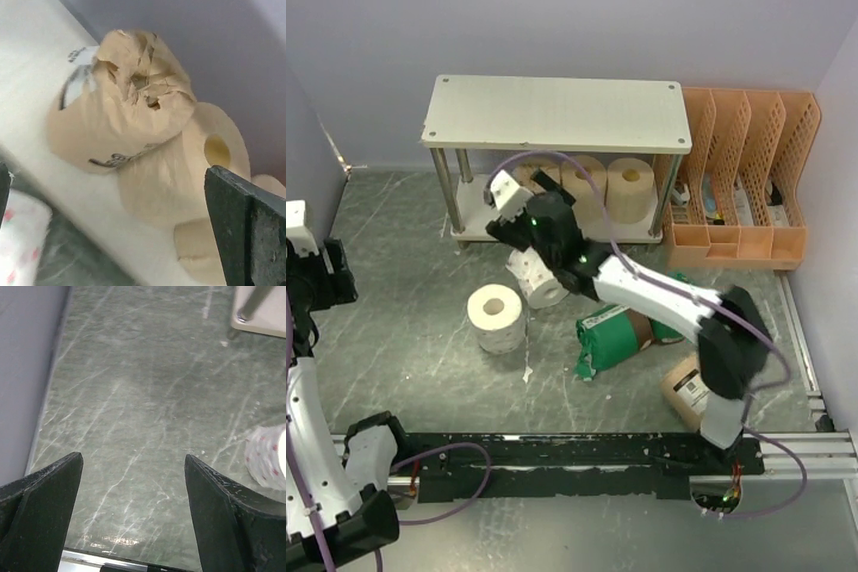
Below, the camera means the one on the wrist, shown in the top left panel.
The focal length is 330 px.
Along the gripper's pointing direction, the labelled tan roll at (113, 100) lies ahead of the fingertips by 104 mm.
